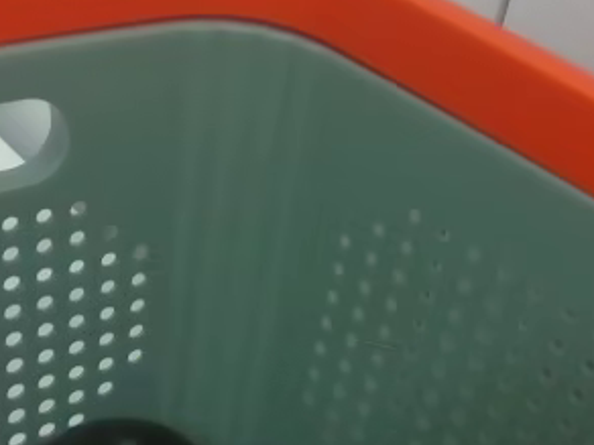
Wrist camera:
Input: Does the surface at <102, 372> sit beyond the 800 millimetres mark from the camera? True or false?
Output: false
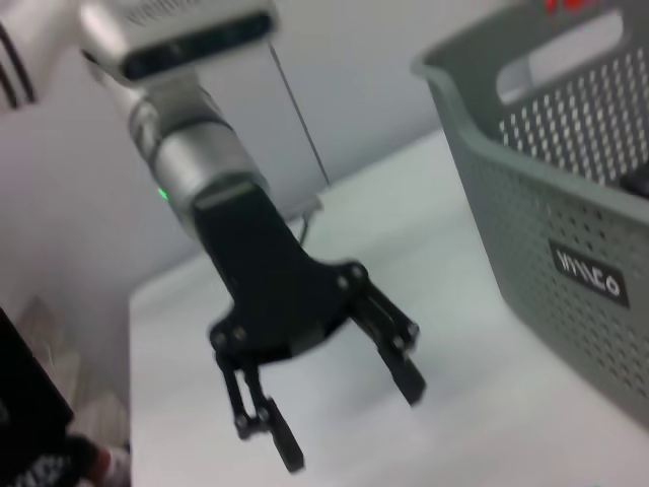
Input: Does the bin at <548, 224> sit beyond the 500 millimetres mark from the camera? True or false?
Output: false
